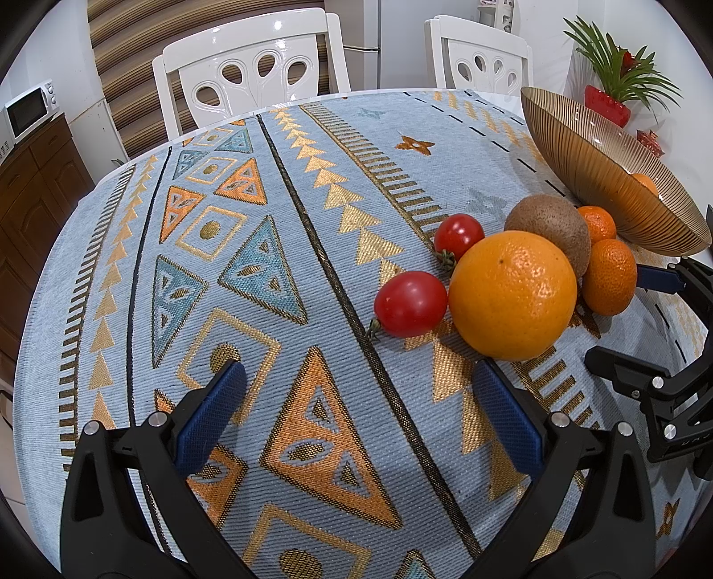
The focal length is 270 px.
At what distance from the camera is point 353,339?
0.409ft

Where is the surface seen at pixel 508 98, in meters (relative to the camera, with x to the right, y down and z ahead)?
(0.320, -0.394, 0.412)

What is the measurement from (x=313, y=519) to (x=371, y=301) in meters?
0.104

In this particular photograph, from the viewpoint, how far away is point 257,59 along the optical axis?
1.180ft

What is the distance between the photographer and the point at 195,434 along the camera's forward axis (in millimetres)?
64

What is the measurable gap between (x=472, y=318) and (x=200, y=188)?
9.20 inches

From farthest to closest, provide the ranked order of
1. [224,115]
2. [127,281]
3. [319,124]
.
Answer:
[224,115] > [319,124] > [127,281]

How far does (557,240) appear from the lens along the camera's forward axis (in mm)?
104

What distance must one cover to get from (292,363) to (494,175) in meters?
0.220

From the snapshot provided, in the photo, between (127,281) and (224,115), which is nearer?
(127,281)

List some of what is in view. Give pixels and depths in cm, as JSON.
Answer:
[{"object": "big orange", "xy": [512, 295], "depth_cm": 8.6}, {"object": "patterned tablecloth", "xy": [276, 147], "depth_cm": 24.1}]

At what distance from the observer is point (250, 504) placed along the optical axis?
0.260 ft

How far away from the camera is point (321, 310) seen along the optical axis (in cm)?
13.4

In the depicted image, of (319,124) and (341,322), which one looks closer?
(341,322)

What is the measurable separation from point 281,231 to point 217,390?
11.0cm

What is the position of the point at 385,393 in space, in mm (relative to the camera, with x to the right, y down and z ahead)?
(12, 45, 109)

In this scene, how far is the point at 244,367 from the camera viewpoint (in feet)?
0.381

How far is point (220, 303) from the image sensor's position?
0.136 m
